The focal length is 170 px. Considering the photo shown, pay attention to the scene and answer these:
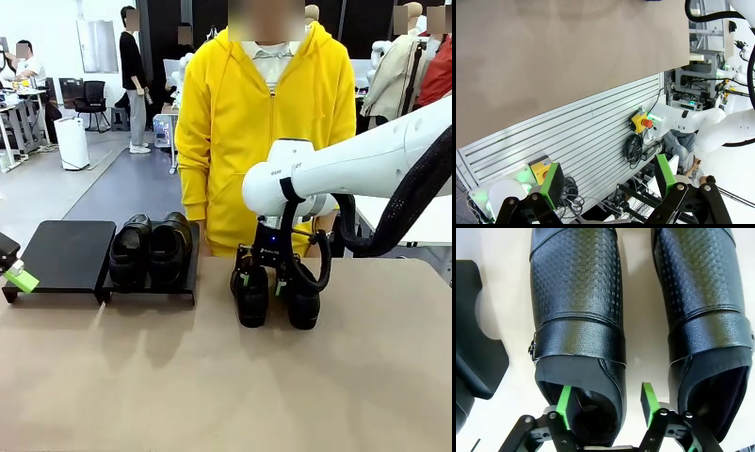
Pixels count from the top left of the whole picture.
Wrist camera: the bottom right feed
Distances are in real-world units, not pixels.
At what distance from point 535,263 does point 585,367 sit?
4.07 inches

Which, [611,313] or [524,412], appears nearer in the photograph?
[611,313]

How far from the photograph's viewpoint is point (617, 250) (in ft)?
0.433

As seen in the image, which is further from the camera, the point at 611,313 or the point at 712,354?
the point at 611,313

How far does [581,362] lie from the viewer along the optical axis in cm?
10.9

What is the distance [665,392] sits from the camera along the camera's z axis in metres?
0.217

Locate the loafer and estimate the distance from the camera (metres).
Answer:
(578, 307), 0.115 metres

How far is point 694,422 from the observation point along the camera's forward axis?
8.7 centimetres

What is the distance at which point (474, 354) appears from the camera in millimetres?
165

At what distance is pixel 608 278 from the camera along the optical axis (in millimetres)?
123

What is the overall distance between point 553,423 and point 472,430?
2.162ft

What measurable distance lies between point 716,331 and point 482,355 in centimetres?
24.5

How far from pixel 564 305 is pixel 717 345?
0.105 m

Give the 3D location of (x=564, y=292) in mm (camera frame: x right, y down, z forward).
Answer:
(-29, -37, 118)

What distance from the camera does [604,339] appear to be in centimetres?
11.5

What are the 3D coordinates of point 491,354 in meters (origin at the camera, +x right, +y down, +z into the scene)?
(-0.155, 0.015, 0.195)

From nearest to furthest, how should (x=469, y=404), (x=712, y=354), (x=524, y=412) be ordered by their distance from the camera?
(x=712, y=354) < (x=469, y=404) < (x=524, y=412)

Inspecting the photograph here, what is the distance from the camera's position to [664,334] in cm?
18.0
